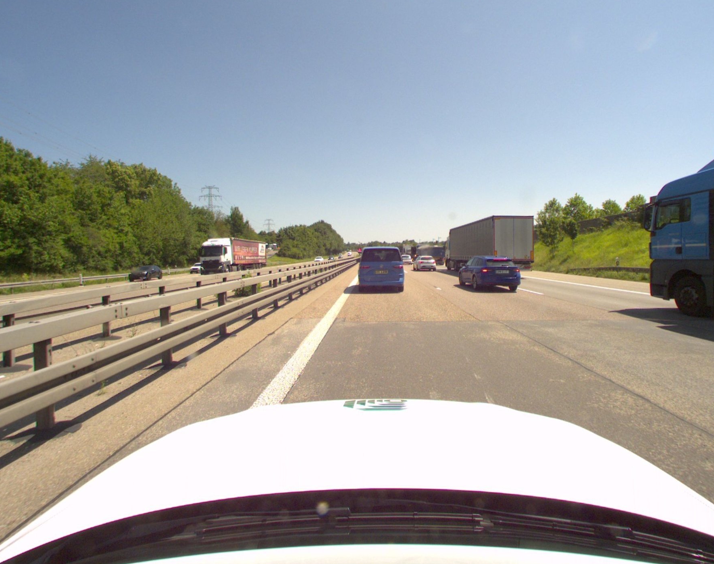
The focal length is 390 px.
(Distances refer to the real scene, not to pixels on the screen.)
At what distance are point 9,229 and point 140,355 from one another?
40.0 metres

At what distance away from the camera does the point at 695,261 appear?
907 centimetres

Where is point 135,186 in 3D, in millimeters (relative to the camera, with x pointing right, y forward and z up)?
(-37686, 66950, 16150)

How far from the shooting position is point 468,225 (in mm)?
30292

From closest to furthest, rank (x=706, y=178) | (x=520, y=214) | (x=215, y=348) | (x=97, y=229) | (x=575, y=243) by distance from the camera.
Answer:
(x=215, y=348) < (x=706, y=178) < (x=520, y=214) < (x=575, y=243) < (x=97, y=229)

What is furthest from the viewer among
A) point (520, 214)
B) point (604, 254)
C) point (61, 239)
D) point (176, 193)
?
point (176, 193)

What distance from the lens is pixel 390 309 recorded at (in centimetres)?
1095

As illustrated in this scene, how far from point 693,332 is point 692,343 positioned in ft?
4.27

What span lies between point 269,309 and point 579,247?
4054 centimetres

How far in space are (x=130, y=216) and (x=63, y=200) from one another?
1544 centimetres

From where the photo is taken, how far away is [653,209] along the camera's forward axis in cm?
1014

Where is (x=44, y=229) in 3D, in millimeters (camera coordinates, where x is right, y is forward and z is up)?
(-28484, 36517, 4895)

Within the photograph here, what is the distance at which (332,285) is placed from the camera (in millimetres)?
19823

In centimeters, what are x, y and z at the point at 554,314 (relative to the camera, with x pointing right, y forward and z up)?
(495, 967, -79)

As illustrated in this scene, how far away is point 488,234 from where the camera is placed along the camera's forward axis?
25.0 meters

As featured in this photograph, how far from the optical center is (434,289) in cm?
1703

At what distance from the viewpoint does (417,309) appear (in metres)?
11.0

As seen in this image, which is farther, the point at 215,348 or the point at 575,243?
the point at 575,243

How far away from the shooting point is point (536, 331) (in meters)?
7.58

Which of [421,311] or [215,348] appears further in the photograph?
[421,311]

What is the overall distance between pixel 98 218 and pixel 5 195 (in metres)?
16.3

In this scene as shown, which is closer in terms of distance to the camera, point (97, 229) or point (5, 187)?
point (5, 187)

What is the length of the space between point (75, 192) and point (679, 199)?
185 feet
